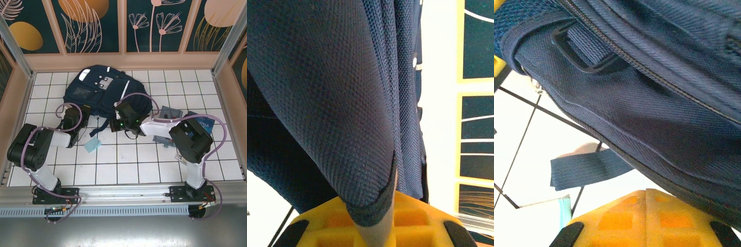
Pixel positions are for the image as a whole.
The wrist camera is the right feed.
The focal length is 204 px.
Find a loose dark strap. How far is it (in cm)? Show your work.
Pixel: (588, 167)
Edges: (587, 153), (593, 183)
Size in the image = √((593 − 587)² + (183 − 153)²) = 31 px
Actual size ≈ 2.4 cm
Depth = focal length × actual size ÷ size in the image = 204 × 2.4 ÷ 31 = 15.8 cm
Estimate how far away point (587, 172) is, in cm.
15.7
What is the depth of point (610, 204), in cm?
7.5
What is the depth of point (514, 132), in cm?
23.0
